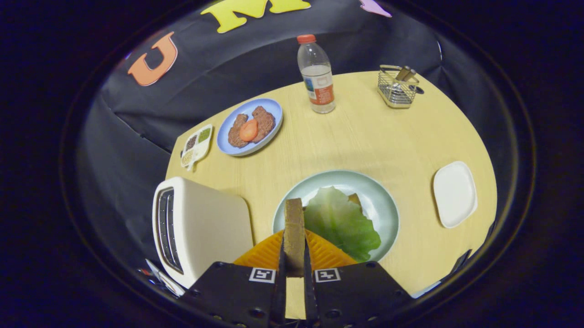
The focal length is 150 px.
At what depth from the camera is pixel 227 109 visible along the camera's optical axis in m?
0.491

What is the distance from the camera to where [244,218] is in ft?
0.764

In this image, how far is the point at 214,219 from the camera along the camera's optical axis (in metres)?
0.169

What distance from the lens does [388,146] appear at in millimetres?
259

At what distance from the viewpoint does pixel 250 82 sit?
1.596 ft

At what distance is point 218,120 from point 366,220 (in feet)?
1.857

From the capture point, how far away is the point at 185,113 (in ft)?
1.687

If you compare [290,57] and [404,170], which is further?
[290,57]

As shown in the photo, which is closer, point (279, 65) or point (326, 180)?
point (326, 180)

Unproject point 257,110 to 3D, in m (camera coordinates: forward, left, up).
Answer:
(0.388, 0.114, 0.184)

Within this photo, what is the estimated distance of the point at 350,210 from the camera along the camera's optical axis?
0.194m

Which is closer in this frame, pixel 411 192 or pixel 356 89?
pixel 411 192

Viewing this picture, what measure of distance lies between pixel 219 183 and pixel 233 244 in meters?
0.204

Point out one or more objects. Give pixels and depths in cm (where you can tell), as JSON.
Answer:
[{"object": "pale green plate", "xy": [383, 191], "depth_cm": 20.3}, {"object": "wire cutlery basket", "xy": [398, 86]}, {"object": "water bottle", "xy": [315, 74]}, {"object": "white toaster", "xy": [196, 225], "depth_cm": 13.5}, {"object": "small divided condiment dish", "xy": [196, 145], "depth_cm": 41.4}, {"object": "small white tray", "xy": [454, 194]}]

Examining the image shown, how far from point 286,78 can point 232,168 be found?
466 millimetres

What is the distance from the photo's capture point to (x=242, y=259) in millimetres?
77

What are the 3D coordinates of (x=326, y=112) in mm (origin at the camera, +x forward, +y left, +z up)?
(333, -75, 152)

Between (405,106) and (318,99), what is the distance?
0.789 ft
